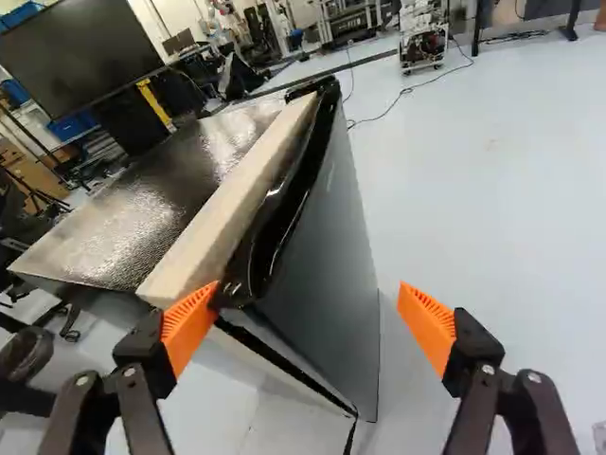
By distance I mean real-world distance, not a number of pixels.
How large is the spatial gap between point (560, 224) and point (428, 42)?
256.9 centimetres

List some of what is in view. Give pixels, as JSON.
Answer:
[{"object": "door", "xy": [332, 246]}]

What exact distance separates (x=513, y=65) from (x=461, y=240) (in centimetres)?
229.0

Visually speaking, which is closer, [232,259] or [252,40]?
[232,259]

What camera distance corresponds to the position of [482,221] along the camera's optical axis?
103.7cm

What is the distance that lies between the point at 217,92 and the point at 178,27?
1.953m

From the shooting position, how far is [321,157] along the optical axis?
28.9 cm

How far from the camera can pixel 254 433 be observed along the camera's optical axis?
741mm

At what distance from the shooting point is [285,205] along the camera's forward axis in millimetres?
225

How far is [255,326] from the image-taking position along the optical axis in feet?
0.578

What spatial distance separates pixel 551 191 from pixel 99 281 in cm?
158.3

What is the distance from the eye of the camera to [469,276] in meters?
0.884

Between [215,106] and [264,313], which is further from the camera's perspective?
[215,106]

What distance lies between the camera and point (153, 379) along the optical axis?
0.105 m

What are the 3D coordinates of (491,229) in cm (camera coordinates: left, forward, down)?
(-79.4, 99.2, -3.4)

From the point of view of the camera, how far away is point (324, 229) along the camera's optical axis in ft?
0.965

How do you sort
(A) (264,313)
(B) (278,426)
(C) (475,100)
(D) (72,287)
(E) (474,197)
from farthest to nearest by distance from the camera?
(C) (475,100), (E) (474,197), (B) (278,426), (D) (72,287), (A) (264,313)

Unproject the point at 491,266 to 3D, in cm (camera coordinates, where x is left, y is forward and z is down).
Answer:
(-70.7, 88.3, 11.5)
